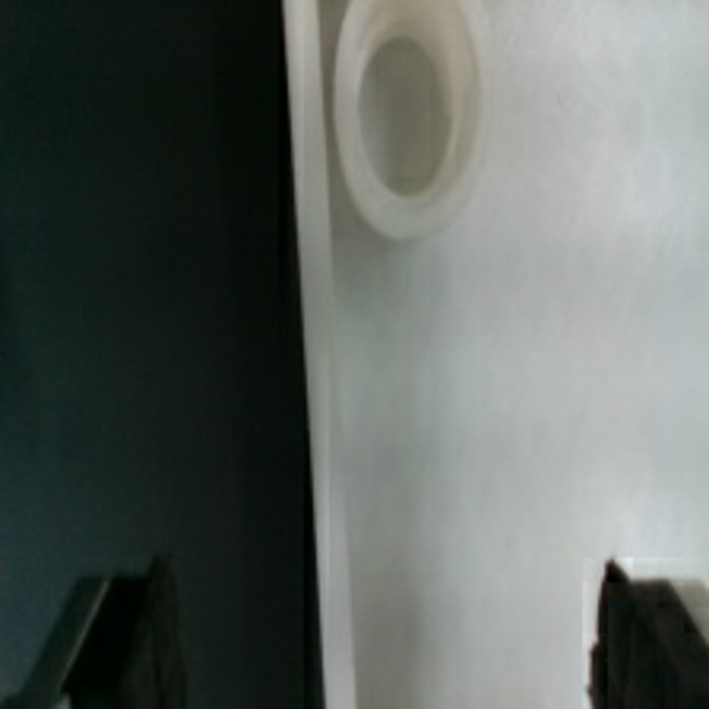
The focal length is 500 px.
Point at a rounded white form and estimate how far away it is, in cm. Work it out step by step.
Position in the image: (447, 39)
Endpoints: (337, 120), (479, 120)
Size in pixels = 479 - 337 = 142 px
True size: about 3.0 cm
Distance from the camera = focal length * true size / size in pixels = 500 * 3.0 / 142 = 10.6 cm
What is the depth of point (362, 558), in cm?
13.4
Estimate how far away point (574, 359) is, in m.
0.13
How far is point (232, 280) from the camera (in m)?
0.13
